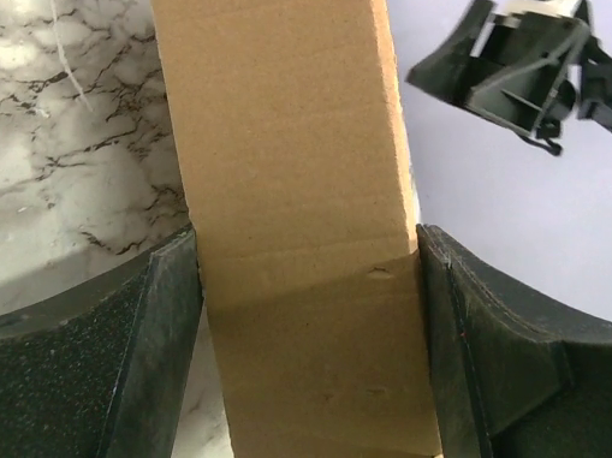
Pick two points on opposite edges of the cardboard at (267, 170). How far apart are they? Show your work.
Physical size ≈ 6.1 cm
Edge pixels: (184, 184), (405, 149)
Size in pixels = sqrt((405 - 184)^2 + (184 - 149)^2) = 224 px
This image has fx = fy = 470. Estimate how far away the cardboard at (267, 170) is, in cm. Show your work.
Depth = focal length * physical size / size in pixels = 470 * 6.1 / 224 = 12.8 cm
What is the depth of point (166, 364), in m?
0.103
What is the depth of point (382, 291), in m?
0.122
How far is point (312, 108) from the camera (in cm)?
12.2
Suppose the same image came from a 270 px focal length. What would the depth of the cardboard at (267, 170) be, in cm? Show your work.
Depth = focal length * physical size / size in pixels = 270 * 6.1 / 224 = 7.4 cm
